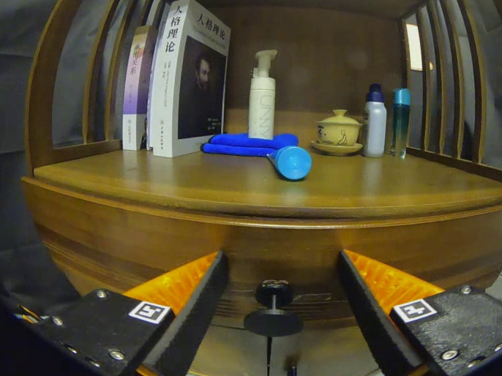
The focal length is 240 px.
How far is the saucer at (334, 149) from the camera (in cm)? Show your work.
Physical size ≈ 7.3 cm
Opposite edges: (314, 148), (360, 149)
Size in pixels = √((360 − 314)² + (149 − 148)²) = 46 px
Depth = focal length × physical size ÷ size in pixels = 240 × 7.3 ÷ 46 = 38.1 cm
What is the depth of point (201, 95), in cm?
34.3
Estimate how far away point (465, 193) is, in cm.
16.5
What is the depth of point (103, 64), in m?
0.24
